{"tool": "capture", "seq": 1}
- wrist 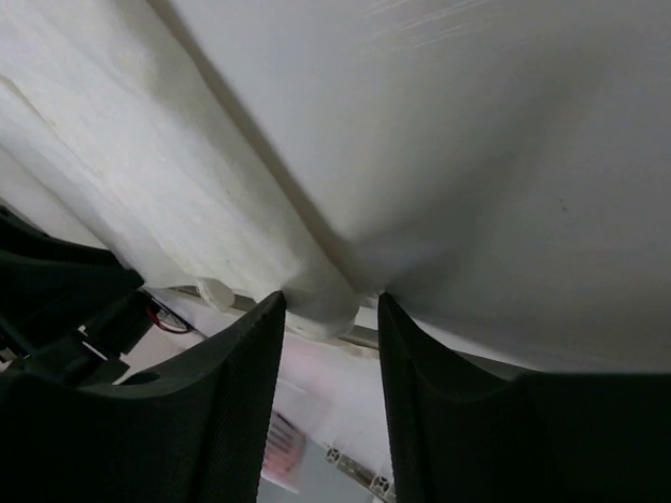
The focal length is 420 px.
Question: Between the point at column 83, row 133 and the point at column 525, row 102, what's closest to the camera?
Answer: The point at column 525, row 102.

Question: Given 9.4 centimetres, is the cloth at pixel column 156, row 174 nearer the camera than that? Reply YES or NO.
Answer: NO.

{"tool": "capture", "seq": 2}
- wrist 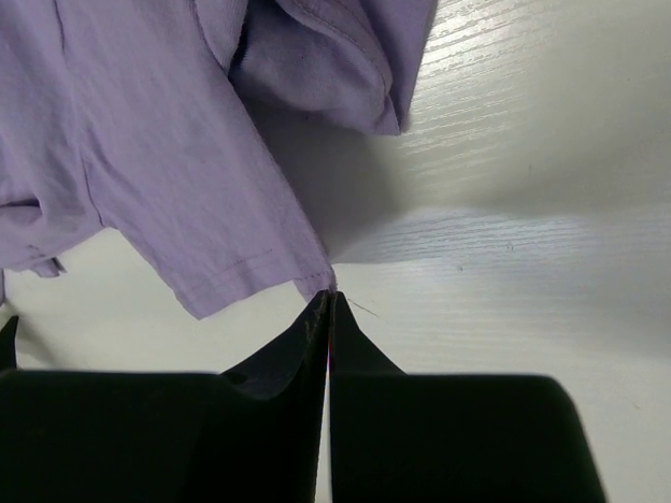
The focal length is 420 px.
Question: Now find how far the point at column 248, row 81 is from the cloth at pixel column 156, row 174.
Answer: 12.2 centimetres.

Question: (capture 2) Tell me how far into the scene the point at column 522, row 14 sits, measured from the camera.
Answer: 11.2 centimetres.

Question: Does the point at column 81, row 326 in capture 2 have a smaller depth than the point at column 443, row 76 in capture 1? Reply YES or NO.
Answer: NO.

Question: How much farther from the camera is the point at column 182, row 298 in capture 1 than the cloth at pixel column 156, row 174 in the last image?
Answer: 14.5 centimetres.

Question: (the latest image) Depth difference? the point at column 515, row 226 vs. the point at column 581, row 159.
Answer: 2.1 centimetres.

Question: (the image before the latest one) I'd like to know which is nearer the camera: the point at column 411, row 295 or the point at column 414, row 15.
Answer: The point at column 414, row 15.

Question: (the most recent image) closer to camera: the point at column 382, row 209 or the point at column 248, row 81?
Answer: The point at column 248, row 81.

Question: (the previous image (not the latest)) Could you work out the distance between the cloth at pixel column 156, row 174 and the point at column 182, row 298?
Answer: 22.8 centimetres.

